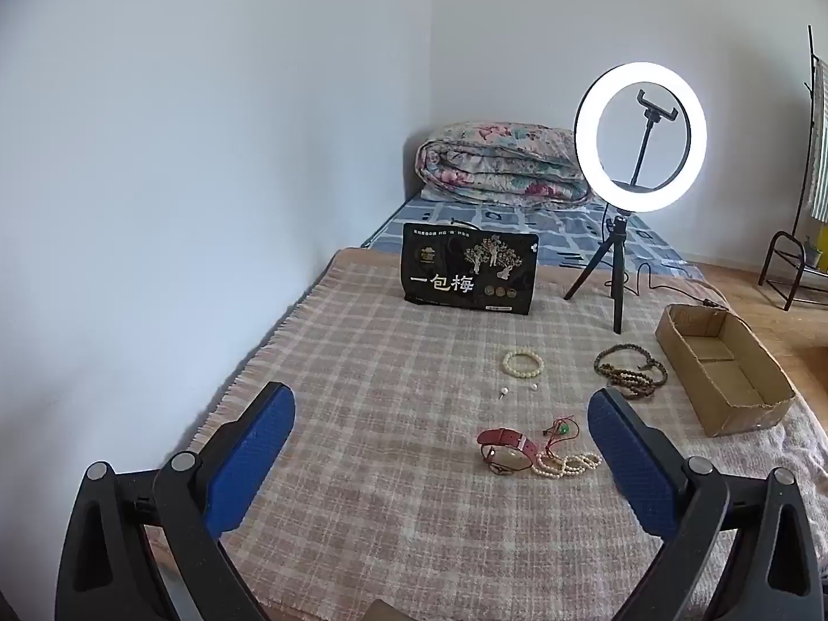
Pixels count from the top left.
Is the black snack bag near (468,275) narrow enough relative to a 20 cm gripper opening? Yep
The red-strap watch remains still. In the picture, must the black snack bag near (468,275) travel down or up to get to it? Down
To be at the black snack bag near (468,275), must the green pendant go farther from the camera or closer to it? Farther
Given the red-strap watch, is the empty cardboard box near (725,367) left or right of it in the image? Right
Going by the image alone, is the empty cardboard box near (725,367) on the right or the left of the black snack bag near (468,275)? Right
Down or up: in the picture, where is the green pendant compared with the black snack bag near (468,275)? Down
To reach the empty cardboard box near (725,367), which way would the green pendant need to slide across the image, right or left? Right
In terms of distance from the camera, is the red-strap watch closer or farther than the black snack bag near (468,275)? Closer
